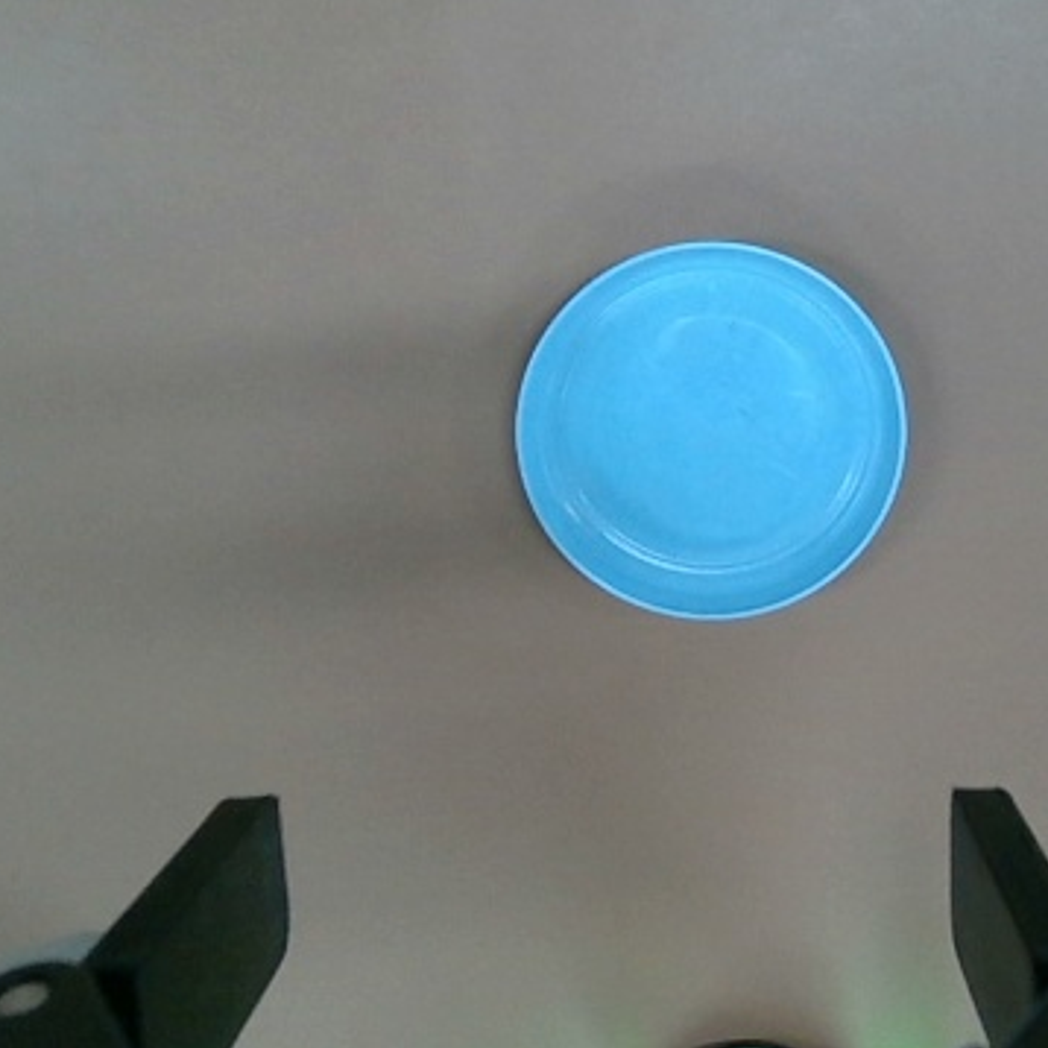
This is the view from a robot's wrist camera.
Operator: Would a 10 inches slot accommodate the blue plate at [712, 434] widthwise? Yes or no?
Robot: Yes.
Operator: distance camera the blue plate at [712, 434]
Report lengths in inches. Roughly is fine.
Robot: 23
